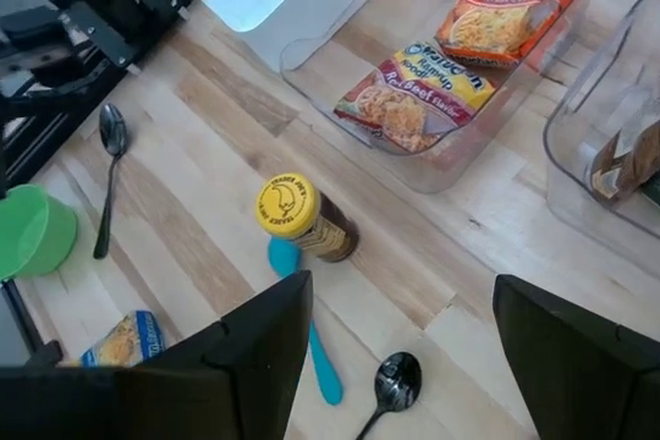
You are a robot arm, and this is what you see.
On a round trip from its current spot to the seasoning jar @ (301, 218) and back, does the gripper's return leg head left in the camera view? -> no
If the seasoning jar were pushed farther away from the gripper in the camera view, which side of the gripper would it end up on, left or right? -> left
